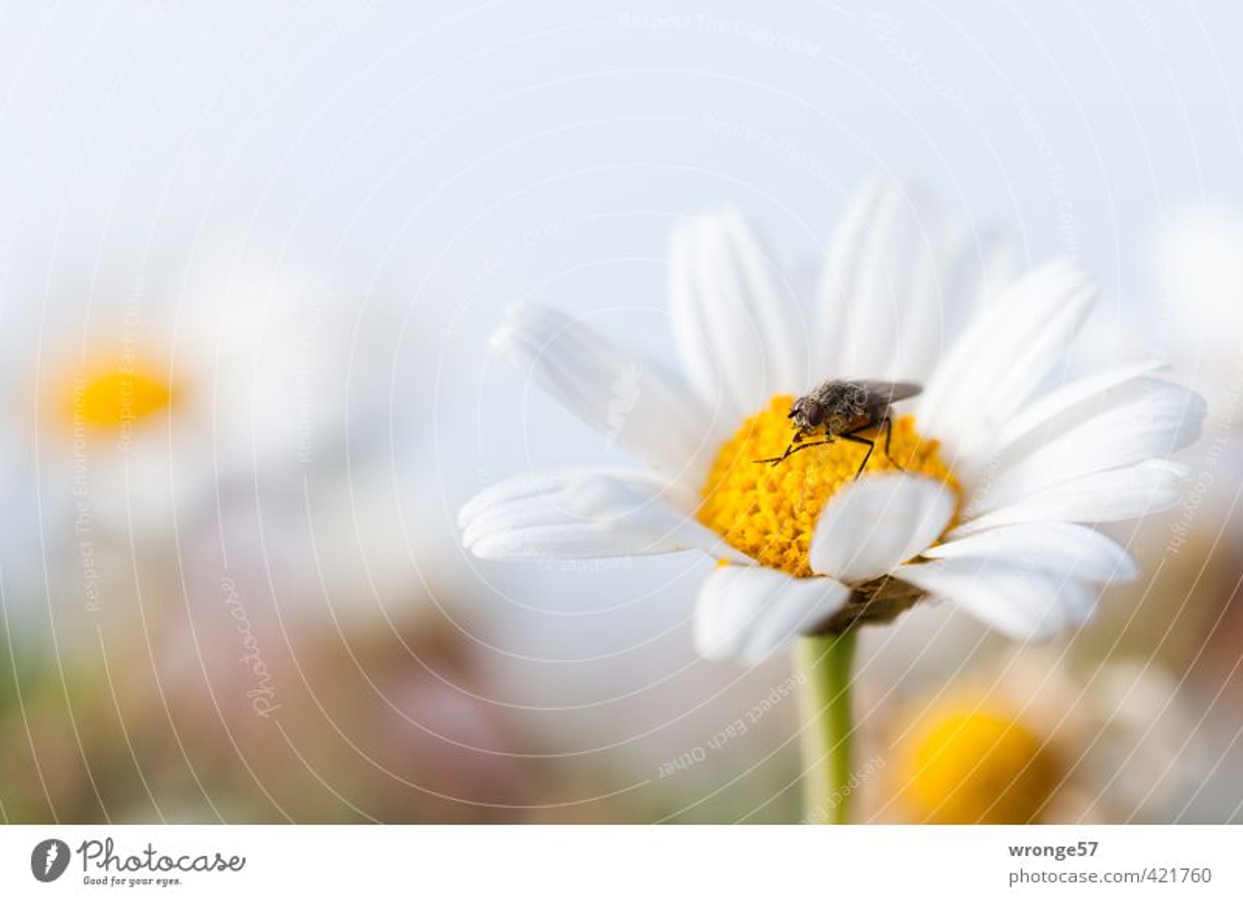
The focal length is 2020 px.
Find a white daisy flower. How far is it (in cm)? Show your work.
Location: (808, 510)
Endpoints: (466, 504), (1194, 435)
Size in the image = √((1194 - 466)² + (504 - 435)²) = 731 px
Actual size ≈ 3.6 cm
Depth = focal length · actual size / size in the image = 2020 · 3.6 / 731 = 9.9 cm
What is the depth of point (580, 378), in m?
0.103
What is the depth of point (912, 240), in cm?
10.8
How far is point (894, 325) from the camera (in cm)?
10.7
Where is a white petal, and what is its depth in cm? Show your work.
Location: (583, 519)
Endpoints: (459, 516), (745, 556)
Size in the image = √((745 - 459)² + (556 - 516)²) = 289 px
Actual size ≈ 1.3 cm
Depth = focal length · actual size / size in the image = 2020 · 1.3 / 289 = 9.1 cm
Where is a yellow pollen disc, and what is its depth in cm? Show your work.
Location: (796, 482)
Endpoints: (699, 513), (936, 441)
Size in the image = √((936 - 699)² + (513 - 441)²) = 248 px
Actual size ≈ 1.2 cm
Depth = focal length · actual size / size in the image = 2020 · 1.2 / 248 = 9.8 cm
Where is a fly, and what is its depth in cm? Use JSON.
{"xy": [846, 415], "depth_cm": 9.8}
